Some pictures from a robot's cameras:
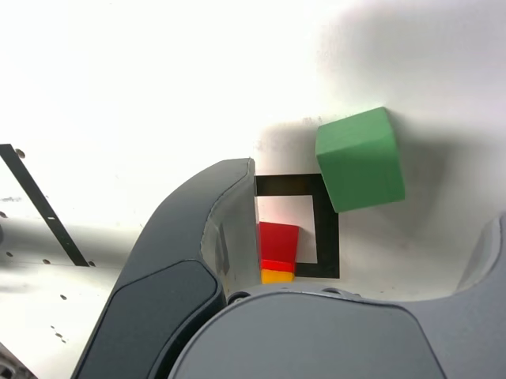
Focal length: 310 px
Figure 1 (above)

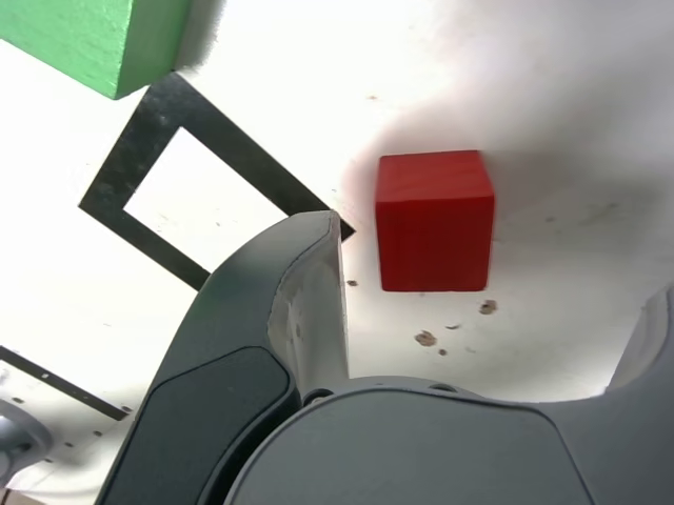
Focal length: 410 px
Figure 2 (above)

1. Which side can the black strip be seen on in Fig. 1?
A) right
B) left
B
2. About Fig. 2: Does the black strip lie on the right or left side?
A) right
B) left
B
